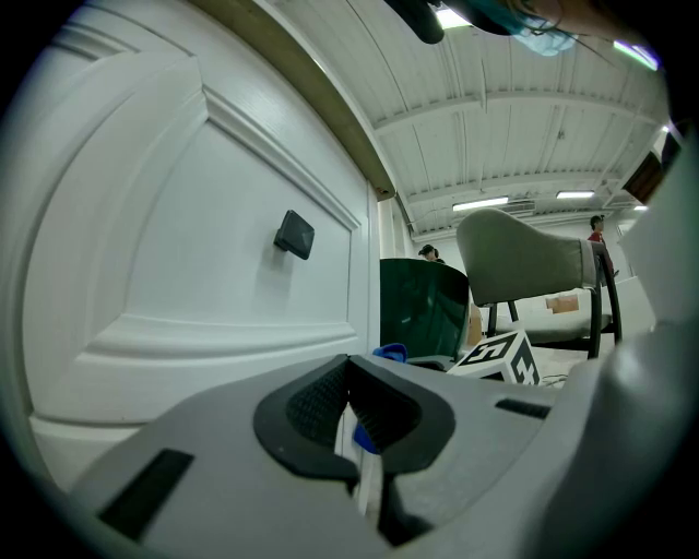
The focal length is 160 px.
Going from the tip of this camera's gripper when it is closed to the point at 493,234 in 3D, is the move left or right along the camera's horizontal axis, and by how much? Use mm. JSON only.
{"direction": "right", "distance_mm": 409}

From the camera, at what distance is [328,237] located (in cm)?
17.9

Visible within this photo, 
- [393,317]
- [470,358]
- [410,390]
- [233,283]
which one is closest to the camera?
[410,390]

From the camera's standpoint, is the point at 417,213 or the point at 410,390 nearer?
the point at 410,390

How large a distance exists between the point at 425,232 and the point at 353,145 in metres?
4.502

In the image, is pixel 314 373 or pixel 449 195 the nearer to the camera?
pixel 314 373

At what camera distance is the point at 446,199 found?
3017 mm

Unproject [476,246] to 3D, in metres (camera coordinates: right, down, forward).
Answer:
(0.415, -0.099, 0.448)

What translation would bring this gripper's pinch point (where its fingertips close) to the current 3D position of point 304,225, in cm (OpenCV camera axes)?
(-4.2, -9.3, 1.1)

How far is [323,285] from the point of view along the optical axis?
0.544 feet

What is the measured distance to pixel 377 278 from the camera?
0.915ft

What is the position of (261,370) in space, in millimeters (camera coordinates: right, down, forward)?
(-55, 60, 89)

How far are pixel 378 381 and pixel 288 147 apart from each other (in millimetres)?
191

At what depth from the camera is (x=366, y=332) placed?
0.742ft

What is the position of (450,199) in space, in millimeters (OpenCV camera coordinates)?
(2187, -1666, 3002)

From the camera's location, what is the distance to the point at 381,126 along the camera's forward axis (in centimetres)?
177.4

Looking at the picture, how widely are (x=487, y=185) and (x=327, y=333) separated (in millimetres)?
4072

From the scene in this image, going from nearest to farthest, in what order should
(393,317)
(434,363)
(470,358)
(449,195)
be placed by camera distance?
1. (470,358)
2. (434,363)
3. (393,317)
4. (449,195)

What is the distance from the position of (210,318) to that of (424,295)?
604 millimetres

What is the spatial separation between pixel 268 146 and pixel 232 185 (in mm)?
49

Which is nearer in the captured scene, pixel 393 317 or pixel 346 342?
pixel 346 342

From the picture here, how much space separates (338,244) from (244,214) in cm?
11.4

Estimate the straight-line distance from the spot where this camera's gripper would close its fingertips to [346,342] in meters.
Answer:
0.073

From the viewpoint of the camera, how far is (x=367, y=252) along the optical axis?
10.11 inches

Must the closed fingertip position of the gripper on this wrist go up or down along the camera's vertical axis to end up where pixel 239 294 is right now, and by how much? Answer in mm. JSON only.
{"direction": "up", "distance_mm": 42}

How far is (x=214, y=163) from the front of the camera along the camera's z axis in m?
0.074

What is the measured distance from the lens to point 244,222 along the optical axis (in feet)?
0.316
